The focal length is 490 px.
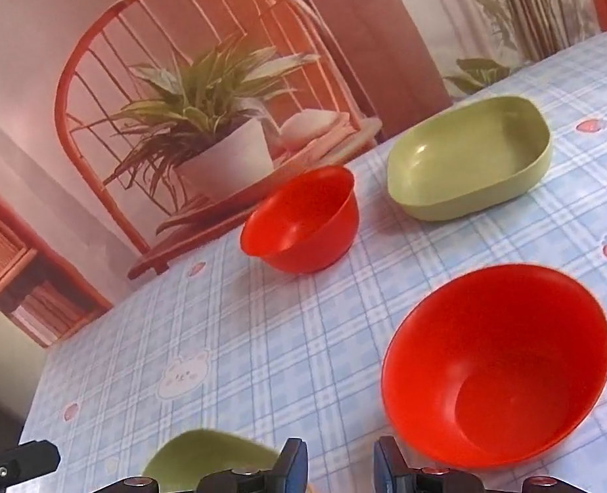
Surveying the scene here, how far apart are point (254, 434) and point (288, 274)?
0.17 meters

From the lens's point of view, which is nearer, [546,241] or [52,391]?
[546,241]

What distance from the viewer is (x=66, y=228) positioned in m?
0.73

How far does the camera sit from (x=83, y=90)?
617 mm

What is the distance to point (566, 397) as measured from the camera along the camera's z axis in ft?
0.72

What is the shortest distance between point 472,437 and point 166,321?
1.230 ft

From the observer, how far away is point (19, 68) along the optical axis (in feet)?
1.91

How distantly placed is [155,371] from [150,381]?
0.038 ft

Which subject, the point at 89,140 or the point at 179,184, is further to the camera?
the point at 179,184

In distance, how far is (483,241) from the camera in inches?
13.59

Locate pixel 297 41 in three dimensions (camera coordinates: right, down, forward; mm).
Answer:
(-11, -280, 628)

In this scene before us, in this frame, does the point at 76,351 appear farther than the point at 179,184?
No

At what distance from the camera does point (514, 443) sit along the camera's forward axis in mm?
218

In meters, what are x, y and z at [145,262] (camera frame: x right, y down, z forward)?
(-0.263, 0.021, 0.790)

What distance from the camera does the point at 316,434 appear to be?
29.9 cm

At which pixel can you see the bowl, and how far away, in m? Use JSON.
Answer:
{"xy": [495, 364], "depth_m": 0.257}

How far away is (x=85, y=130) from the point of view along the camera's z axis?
25.63 inches

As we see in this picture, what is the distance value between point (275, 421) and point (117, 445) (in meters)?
0.18
